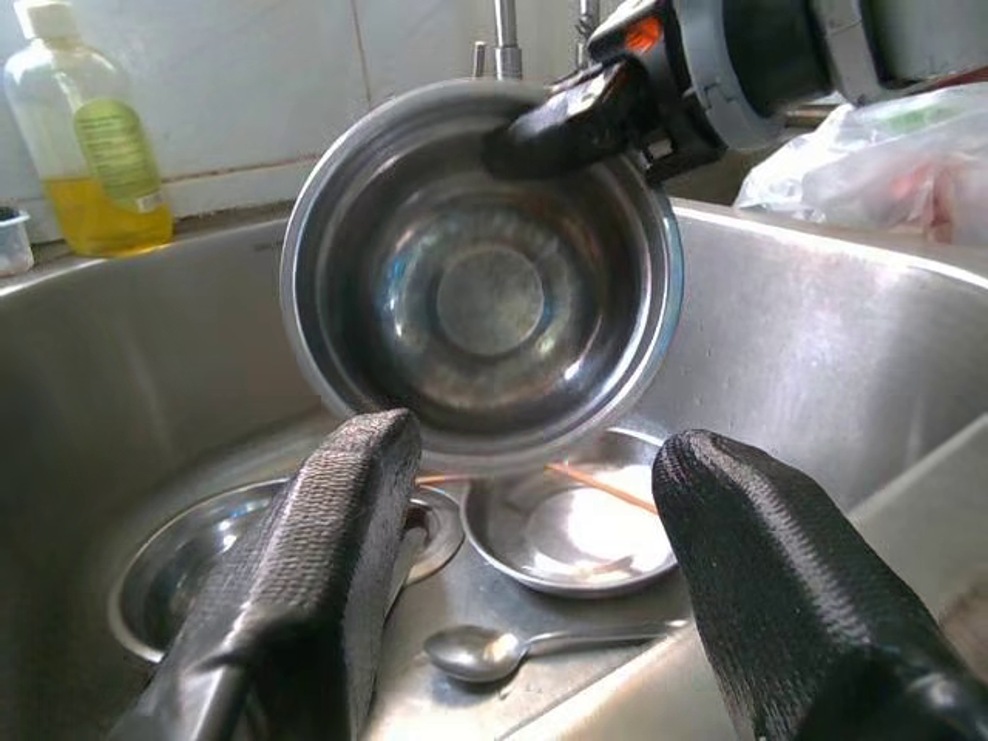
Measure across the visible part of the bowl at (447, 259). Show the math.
True span ≈ 16.4 cm
Edge pixels: (318, 162), (634, 400)
Span in the image = √((634 - 318)² + (400 - 162)²) = 396 px
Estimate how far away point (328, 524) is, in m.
0.065
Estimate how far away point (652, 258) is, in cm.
27.6
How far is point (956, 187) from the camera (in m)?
0.346
